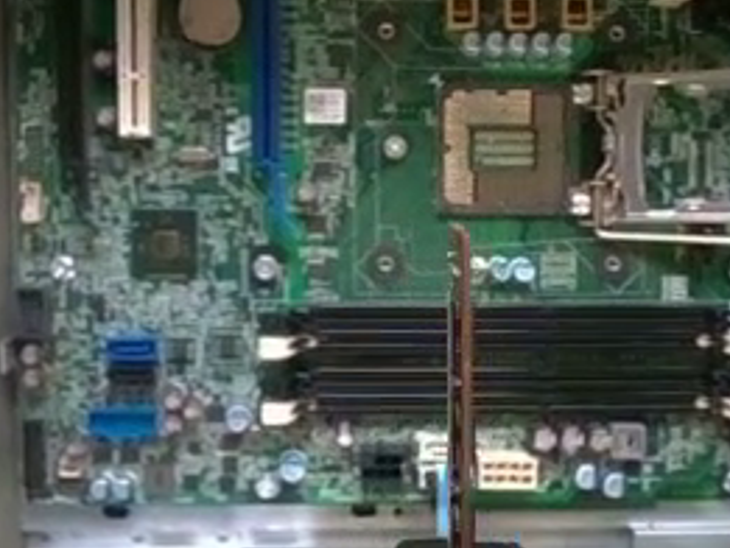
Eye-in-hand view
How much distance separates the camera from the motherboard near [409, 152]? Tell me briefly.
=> Close to 0.361 m.
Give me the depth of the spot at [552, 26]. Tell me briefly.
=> Close to 0.357 m.
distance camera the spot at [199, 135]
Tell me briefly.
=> Around 0.360 m.
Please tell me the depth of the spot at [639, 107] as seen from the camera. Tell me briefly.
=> About 0.352 m.
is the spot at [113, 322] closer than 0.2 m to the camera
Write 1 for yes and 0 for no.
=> 0
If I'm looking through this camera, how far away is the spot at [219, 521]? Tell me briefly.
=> Close to 0.381 m.
